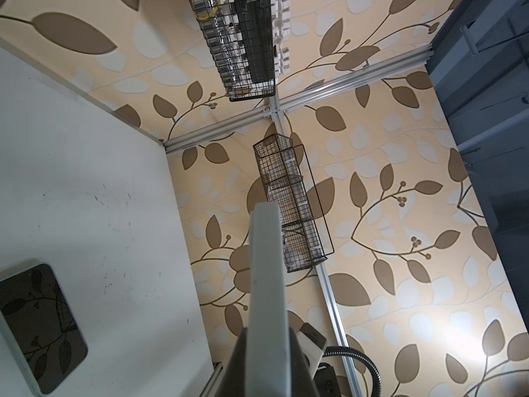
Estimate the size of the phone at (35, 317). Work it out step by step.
True span ≈ 14.5 cm
Opposite edges: (14, 274), (65, 377)
Span in the image = √((65 − 14)² + (377 − 274)²) = 115 px
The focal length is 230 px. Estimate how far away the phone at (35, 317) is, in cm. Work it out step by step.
Distance = focal length × true span ÷ span in the image = 230 × 14.5 ÷ 115 = 29.0 cm
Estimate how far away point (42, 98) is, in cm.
40.5
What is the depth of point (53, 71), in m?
0.460
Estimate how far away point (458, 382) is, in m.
0.678
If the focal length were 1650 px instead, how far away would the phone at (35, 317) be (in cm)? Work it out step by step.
Distance = focal length × true span ÷ span in the image = 1650 × 14.5 ÷ 115 = 208.0 cm
